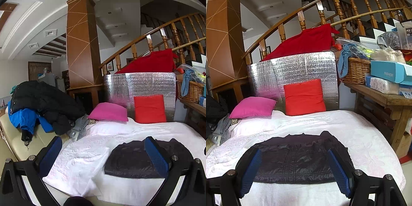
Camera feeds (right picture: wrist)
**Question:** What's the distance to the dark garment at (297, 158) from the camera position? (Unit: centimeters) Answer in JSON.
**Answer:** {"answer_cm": 41.9}

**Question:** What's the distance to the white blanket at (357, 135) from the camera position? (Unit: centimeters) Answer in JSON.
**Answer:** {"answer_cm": 63.8}

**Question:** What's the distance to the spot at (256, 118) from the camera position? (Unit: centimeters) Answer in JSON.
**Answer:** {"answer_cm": 88.1}

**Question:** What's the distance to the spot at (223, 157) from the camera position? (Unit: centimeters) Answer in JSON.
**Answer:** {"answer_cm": 51.6}

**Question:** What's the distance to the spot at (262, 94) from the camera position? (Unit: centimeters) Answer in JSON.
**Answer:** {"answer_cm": 126.2}

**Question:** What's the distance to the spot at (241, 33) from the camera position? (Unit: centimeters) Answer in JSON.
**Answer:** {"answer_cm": 110.1}

